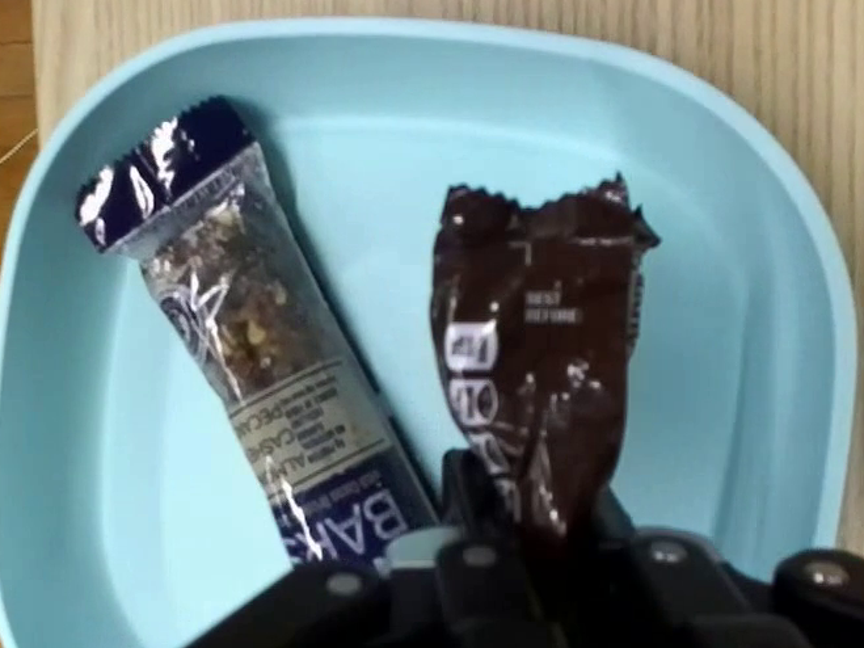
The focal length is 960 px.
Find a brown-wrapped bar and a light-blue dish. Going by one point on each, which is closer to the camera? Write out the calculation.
Brown-wrapped bar: pixel (548, 331), depth: about 13.3 cm
Light-blue dish: pixel (719, 475), depth: about 21.2 cm
Compare the depths: 13.3 < 21.2
Closer to the camera: brown-wrapped bar
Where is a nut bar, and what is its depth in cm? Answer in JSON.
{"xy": [252, 316], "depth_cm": 21.8}
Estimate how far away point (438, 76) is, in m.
0.209
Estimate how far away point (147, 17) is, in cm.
25.4
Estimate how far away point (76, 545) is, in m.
0.261
